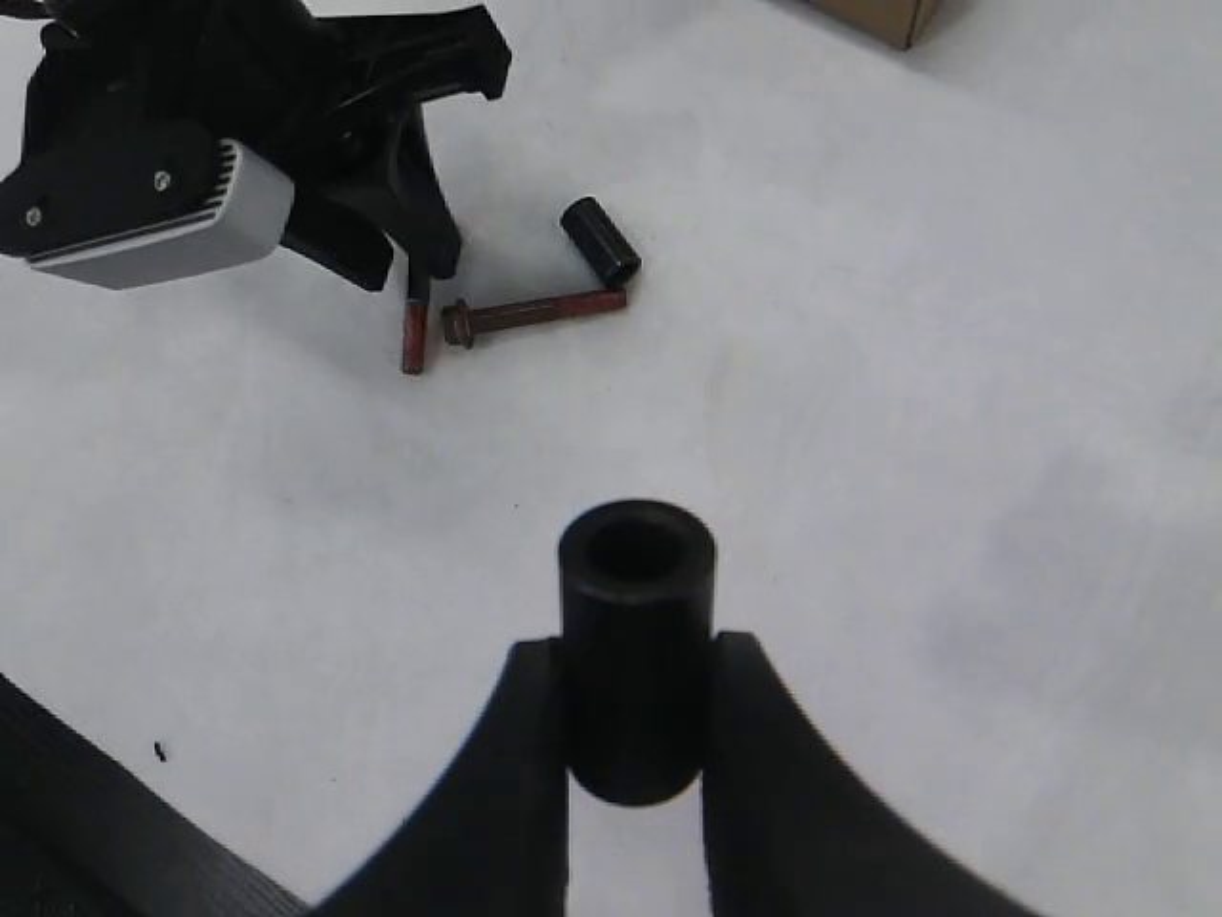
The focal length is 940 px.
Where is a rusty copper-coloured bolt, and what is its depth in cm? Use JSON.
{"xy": [464, 323], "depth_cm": 37.6}
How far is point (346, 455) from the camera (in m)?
0.383
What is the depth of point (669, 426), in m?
0.368
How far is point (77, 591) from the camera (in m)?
0.386
